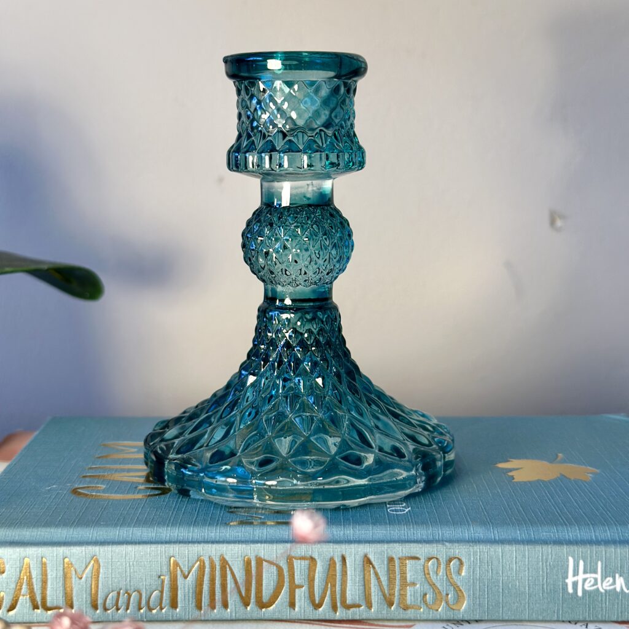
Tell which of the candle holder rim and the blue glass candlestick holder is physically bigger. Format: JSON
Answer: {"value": "blue glass candlestick holder"}
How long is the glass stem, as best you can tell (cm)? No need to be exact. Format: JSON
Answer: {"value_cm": 3}
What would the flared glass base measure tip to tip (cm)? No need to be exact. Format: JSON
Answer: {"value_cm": 8}
